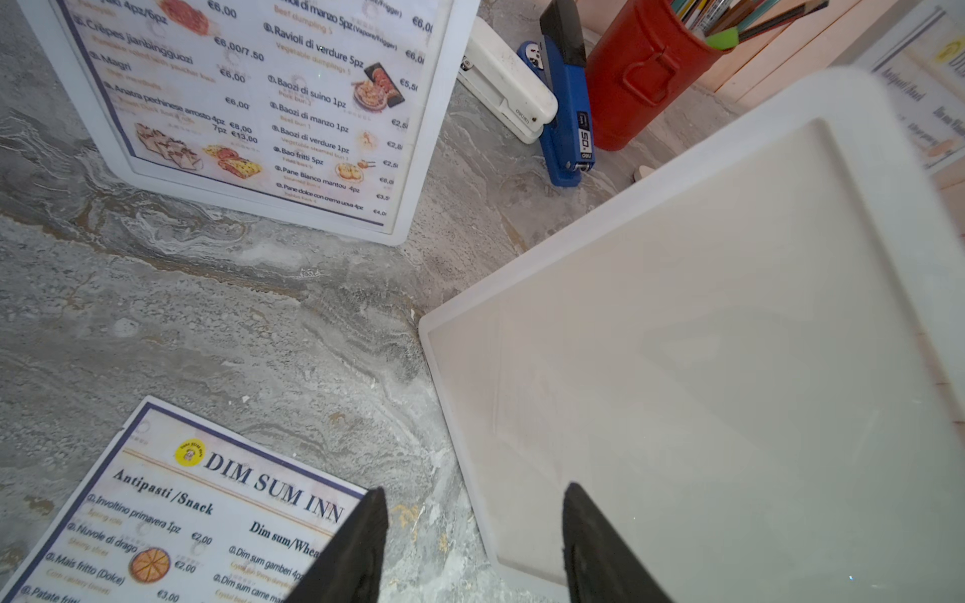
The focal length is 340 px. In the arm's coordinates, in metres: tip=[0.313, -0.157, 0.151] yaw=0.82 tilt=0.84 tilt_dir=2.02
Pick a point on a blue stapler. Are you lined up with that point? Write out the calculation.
Blue stapler: pixel (567, 131)
Where the gripper would land if it went straight down: (393, 455)
Error right in the picture ≈ 0.130 m
Error up in the picture ≈ 0.250 m
Picture right, in the arm's axes = (cos(yaw), sin(yaw)) = (cos(0.82), sin(0.82)) = (0.682, 0.731)
Picture up, in the arm's axes = (-sin(yaw), cos(yaw)) = (-0.731, 0.682)
Move = error right × picture right + error up × picture up = 0.130 × (0.682, 0.731) + 0.250 × (-0.731, 0.682) = (-0.094, 0.266) m
Target = tip + move = (0.313, -0.157) + (-0.094, 0.266) = (0.219, 0.109) m
Distance to move = √((-0.094)² + 0.266²) = 0.282 m
Lined up (within 0.02 m)? 0.282 ≥ 0.02, so no
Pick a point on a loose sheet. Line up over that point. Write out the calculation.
Loose sheet: pixel (172, 522)
Where the gripper would land if it went straight down: (393, 455)
Error right in the picture ≈ -0.108 m
Error up in the picture ≈ -0.026 m
Picture right, in the arm's axes = (cos(yaw), sin(yaw)) = (cos(0.82), sin(0.82)) = (0.682, 0.731)
Picture up, in the arm's axes = (-sin(yaw), cos(yaw)) = (-0.731, 0.682)
Move = error right × picture right + error up × picture up = -0.108 × (0.682, 0.731) + (-0.026) × (-0.731, 0.682) = (-0.055, -0.097) m
Target = tip + move = (0.313, -0.157) + (-0.055, -0.097) = (0.258, -0.254) m
Distance to move = √((-0.055)² + (-0.097)²) = 0.112 m
Lined up before moving (within 0.02 m)? 0.112 ≥ 0.02, so no
